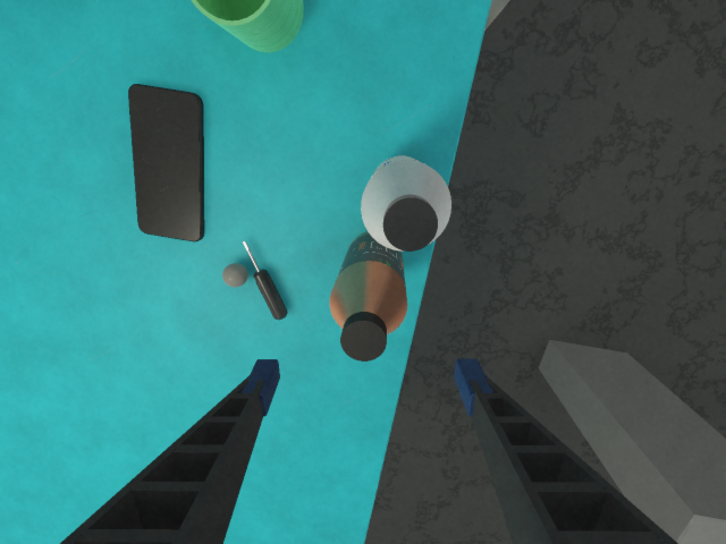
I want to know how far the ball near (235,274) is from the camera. 38.9 centimeters
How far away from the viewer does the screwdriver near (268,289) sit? 40.1 centimeters
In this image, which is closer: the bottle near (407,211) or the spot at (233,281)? the bottle near (407,211)
